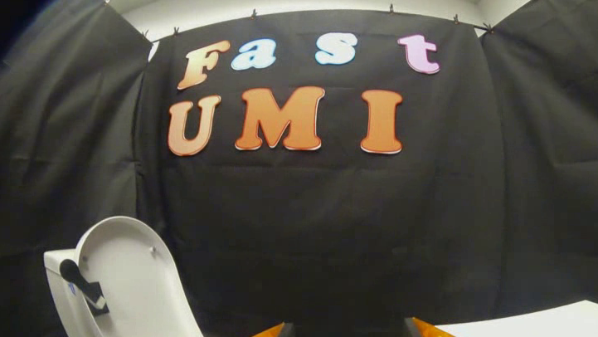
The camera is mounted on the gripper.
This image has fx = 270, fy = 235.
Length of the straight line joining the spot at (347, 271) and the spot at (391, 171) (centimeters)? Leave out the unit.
50.7
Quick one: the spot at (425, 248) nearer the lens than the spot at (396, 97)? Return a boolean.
True
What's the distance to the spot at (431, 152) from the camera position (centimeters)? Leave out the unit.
103.1
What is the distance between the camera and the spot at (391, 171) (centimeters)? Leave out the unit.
106.0
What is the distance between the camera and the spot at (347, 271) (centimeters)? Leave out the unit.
101.1
